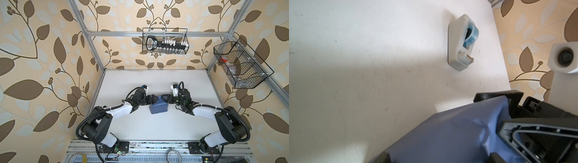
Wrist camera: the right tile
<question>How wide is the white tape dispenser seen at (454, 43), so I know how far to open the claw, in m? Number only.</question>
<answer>0.064</answer>
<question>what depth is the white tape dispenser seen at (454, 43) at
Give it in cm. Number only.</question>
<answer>28.0</answer>
